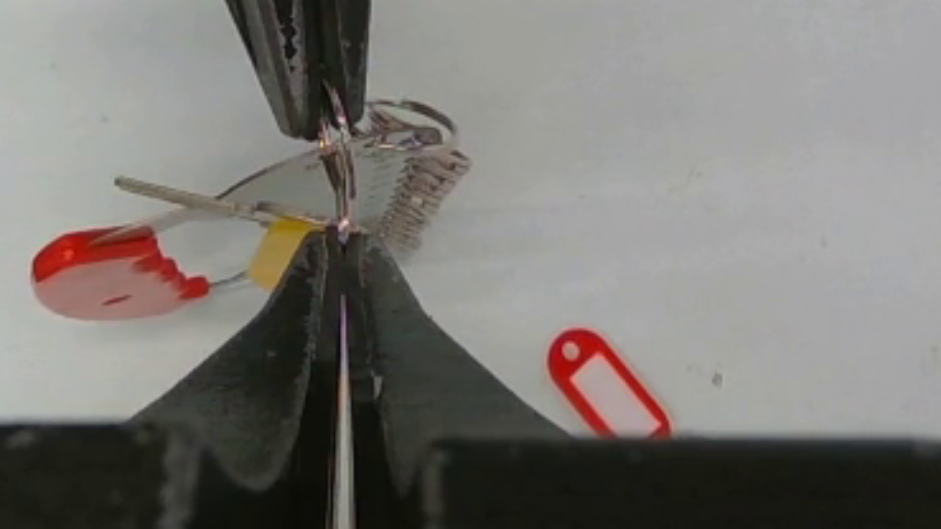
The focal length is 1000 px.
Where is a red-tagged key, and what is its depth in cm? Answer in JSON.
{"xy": [591, 375], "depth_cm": 31.8}
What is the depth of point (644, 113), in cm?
35.3
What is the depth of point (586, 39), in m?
0.36
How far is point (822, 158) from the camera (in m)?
0.36
